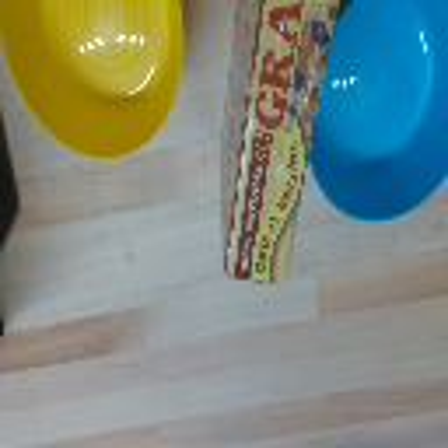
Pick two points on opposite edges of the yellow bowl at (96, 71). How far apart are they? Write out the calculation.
Actual span ≈ 11.3 cm
Edges: (15, 78), (180, 78)
Span in pixels = 180 - 15 = 165 px
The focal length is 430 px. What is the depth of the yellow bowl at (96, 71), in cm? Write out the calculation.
Depth = focal length · actual span / span in pixels = 430 · 11.3 / 165 = 29.4 cm
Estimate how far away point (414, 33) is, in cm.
31.9
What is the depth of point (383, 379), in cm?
43.7
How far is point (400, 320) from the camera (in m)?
0.411
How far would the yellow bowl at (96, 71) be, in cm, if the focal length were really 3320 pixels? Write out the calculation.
Depth = focal length · actual span / span in pixels = 3320 · 11.3 / 165 = 227.4 cm
